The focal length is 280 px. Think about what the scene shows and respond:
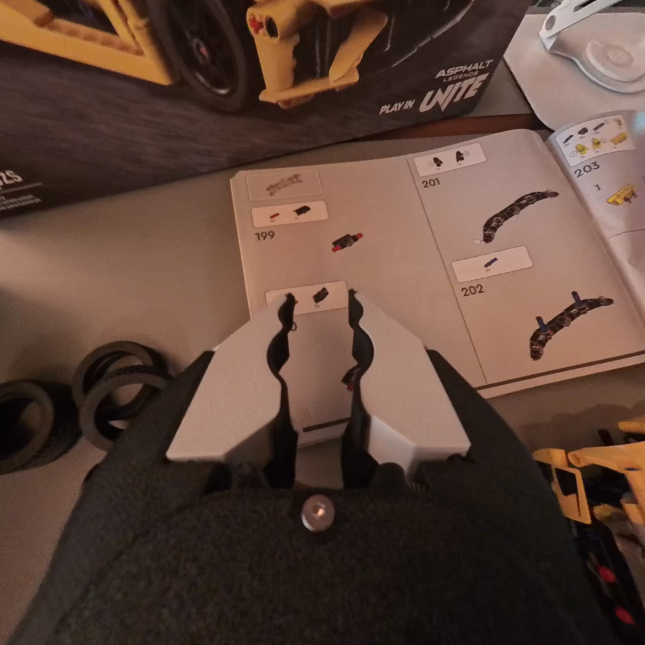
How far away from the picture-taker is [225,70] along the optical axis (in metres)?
0.152

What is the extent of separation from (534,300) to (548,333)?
0.024 metres

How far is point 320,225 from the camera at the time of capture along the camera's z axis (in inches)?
7.80

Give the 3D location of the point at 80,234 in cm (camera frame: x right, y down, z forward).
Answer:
(-16.2, -5.9, 18.6)

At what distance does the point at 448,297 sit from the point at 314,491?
0.170 meters

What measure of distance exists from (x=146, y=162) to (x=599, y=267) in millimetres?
316

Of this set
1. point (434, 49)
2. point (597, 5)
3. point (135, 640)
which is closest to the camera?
point (135, 640)

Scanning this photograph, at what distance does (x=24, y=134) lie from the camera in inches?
5.74

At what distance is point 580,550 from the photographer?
0.464 feet

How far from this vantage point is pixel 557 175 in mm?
212

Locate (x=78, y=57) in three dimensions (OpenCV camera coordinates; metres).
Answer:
(-0.113, -0.123, 0.128)

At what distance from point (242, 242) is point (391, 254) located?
10.5 cm

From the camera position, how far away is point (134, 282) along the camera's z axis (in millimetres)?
180

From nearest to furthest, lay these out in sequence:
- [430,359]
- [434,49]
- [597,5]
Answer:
[430,359] < [434,49] < [597,5]

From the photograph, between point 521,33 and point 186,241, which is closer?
point 186,241

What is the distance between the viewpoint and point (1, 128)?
0.140m

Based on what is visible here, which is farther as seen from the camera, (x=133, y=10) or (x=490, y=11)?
(x=490, y=11)

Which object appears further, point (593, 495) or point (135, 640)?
point (593, 495)

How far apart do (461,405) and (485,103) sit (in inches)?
12.30

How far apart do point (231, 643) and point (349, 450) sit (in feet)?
0.430

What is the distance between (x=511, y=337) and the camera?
182 mm

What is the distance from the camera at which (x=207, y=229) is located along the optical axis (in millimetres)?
195

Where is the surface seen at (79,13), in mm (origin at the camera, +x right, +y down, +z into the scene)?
(-102, -131, 116)
